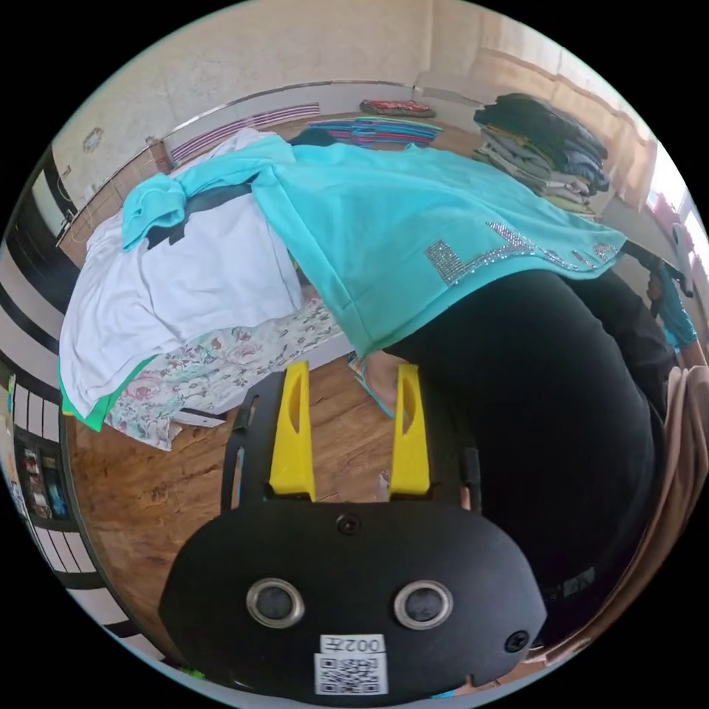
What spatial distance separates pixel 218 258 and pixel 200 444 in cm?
100.0

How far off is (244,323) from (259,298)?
53mm

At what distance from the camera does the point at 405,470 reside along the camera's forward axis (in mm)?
65

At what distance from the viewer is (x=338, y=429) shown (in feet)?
2.77

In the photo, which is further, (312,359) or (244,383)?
(312,359)

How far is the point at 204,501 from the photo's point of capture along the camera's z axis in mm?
702

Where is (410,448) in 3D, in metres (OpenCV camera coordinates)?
(0.019, 0.032, 0.071)

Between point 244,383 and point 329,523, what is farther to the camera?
point 244,383

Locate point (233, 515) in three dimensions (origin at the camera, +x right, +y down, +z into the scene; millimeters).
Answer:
(-37, 45, 44)

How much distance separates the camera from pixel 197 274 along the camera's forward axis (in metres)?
0.22

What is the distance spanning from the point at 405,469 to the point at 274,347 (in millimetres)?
464

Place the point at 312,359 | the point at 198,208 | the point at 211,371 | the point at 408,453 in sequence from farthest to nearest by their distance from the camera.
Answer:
the point at 312,359
the point at 211,371
the point at 198,208
the point at 408,453

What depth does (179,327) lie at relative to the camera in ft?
0.86

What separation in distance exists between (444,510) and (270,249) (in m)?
0.29

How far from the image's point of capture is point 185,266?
0.21m

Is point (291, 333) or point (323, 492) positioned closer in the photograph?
point (291, 333)

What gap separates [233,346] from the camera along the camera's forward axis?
15.13 inches

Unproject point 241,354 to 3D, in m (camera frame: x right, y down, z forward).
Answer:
(-0.263, -0.014, 0.427)

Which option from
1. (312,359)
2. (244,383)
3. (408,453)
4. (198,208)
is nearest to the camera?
(408,453)

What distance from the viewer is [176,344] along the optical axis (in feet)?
0.88

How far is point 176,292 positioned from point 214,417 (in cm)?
72.1

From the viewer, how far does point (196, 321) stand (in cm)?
27.1

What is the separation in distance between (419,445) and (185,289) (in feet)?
1.14
